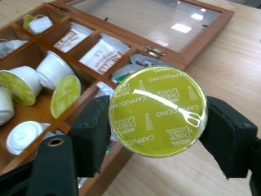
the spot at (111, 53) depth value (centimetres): 23.7
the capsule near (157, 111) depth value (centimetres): 8.4
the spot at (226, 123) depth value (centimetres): 7.1
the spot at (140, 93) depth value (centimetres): 8.8
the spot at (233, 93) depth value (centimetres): 22.8
